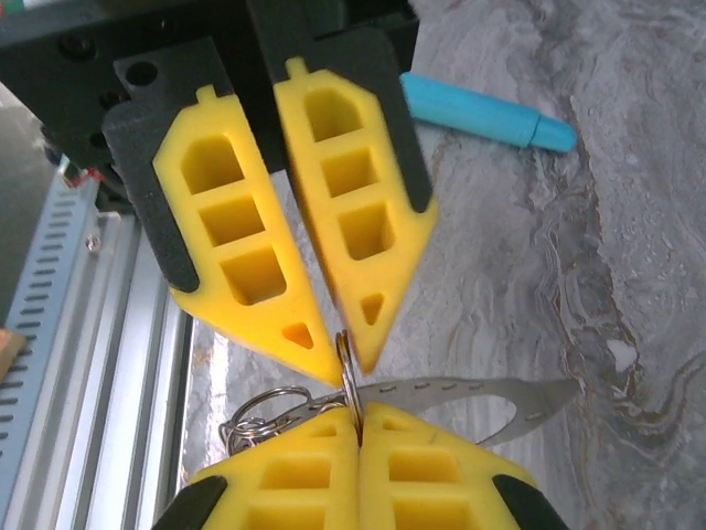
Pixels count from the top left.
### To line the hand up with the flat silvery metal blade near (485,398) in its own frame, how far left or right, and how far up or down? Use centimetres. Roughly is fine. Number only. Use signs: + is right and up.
8, -12

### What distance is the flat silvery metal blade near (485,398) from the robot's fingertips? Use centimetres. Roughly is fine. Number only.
21

